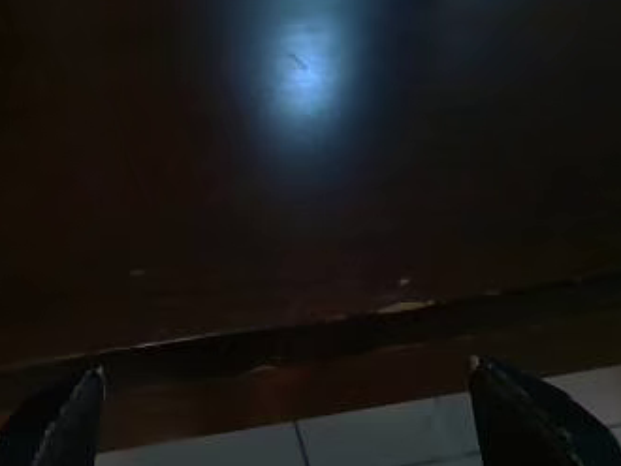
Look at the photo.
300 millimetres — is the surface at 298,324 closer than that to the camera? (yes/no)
Yes
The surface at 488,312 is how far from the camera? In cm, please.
Depth: 15.9 centimetres.
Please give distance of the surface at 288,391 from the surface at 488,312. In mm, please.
It's about 44 millimetres.
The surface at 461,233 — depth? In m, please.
About 0.168 metres.
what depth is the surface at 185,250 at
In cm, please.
The surface at 185,250 sits about 16.0 centimetres away.
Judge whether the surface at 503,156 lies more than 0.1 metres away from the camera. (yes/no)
Yes
